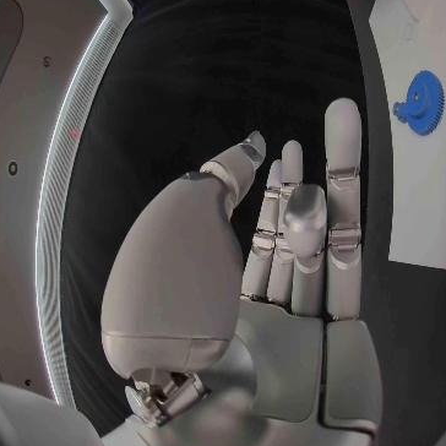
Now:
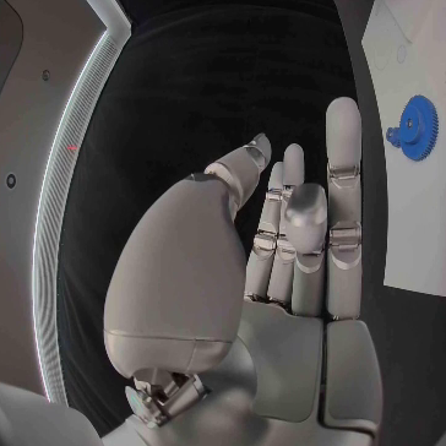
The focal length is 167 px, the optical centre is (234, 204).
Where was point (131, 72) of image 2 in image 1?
[133, 56]
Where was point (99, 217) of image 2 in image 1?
[103, 201]
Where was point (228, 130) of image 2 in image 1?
[232, 111]
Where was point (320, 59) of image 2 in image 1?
[325, 42]
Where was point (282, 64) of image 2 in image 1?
[287, 46]
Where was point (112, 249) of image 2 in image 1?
[115, 232]
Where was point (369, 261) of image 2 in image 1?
[374, 242]
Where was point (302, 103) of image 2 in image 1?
[306, 85]
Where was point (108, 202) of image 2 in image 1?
[111, 186]
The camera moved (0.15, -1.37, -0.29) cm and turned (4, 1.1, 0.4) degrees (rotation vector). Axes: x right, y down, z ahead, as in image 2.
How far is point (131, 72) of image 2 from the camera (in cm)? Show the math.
Same point in image 1: (133, 56)
Lens distortion: too large to triangulate
Depth by eye ≈ 93.7 cm
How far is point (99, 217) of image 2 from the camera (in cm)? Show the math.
Same point in image 1: (103, 201)
Lens distortion: too large to triangulate
Depth by eye ≈ 75.9 cm
